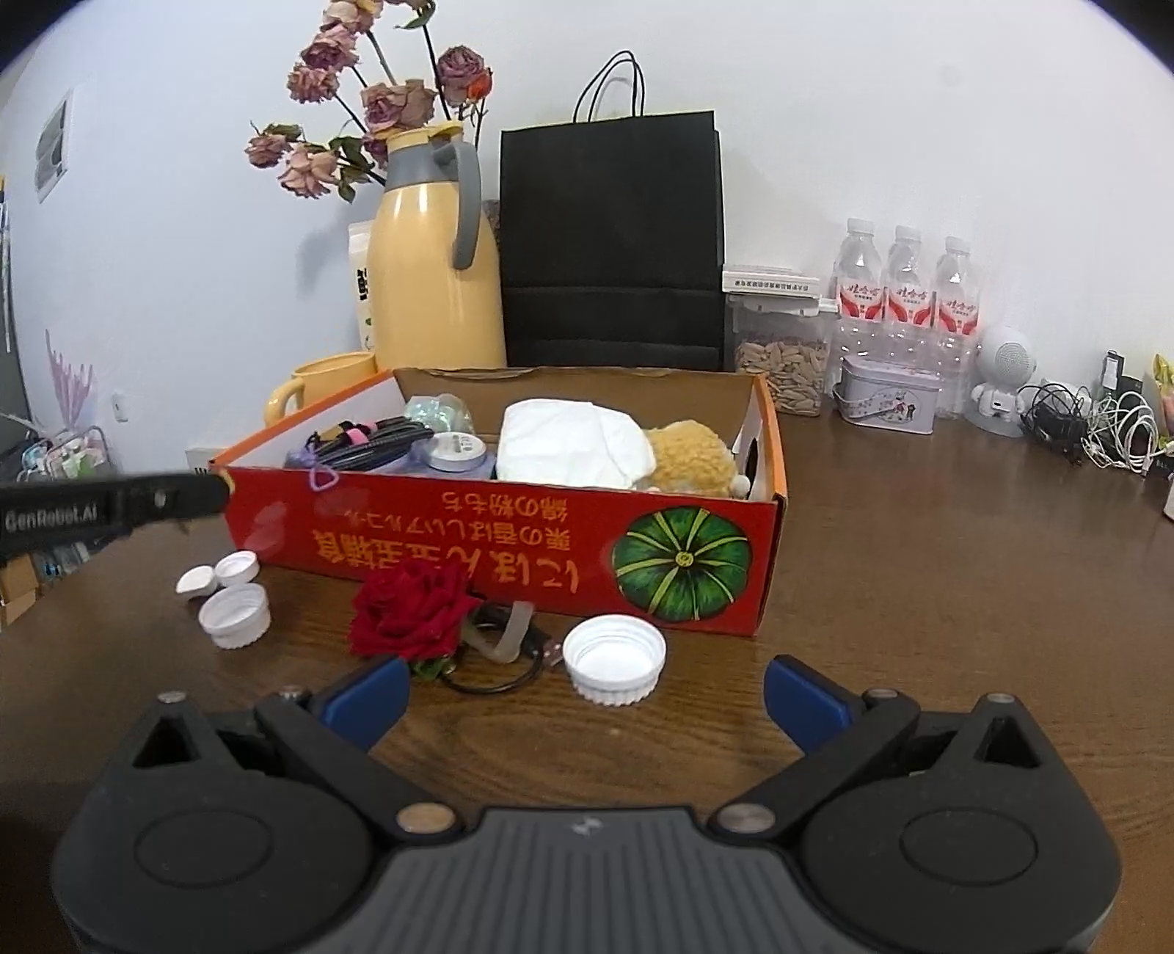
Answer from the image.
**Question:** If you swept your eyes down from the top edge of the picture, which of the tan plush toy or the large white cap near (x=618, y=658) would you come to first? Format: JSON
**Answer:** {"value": "the tan plush toy"}

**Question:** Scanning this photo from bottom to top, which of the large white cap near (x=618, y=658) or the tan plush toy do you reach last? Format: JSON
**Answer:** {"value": "the tan plush toy"}

